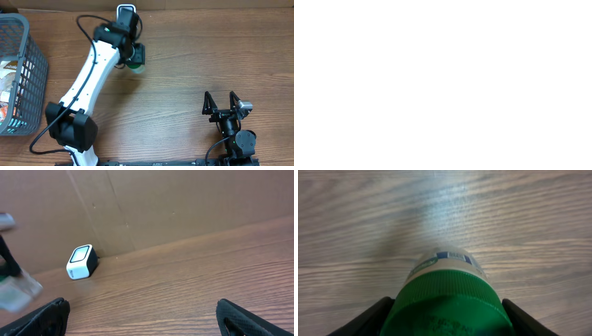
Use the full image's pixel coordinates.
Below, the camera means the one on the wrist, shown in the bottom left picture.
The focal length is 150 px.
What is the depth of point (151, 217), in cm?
59.0
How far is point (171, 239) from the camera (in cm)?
62.3
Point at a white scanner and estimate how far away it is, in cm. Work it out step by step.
Pixel: (82, 261)
Edge pixels: (66, 268), (97, 257)
Apparent size = sqrt((97 - 66)**2 + (268 - 257)**2) = 33 px
True size ~ 12.7 cm
Distance = focal length * true size / apparent size = 150 * 12.7 / 33 = 57.7 cm
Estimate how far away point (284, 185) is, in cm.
49.2
